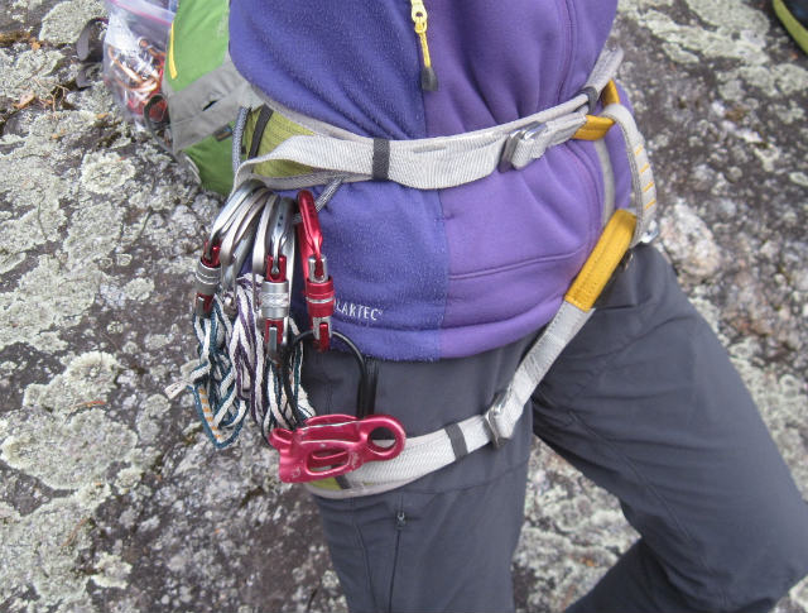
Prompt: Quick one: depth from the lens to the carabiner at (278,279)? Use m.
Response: 0.764 m.

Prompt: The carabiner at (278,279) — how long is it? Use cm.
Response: 11.5 cm.

